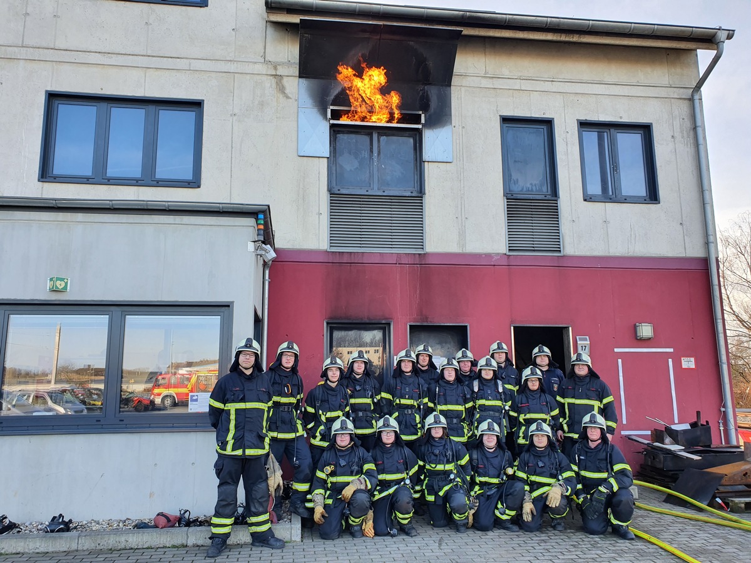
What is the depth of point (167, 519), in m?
6.156
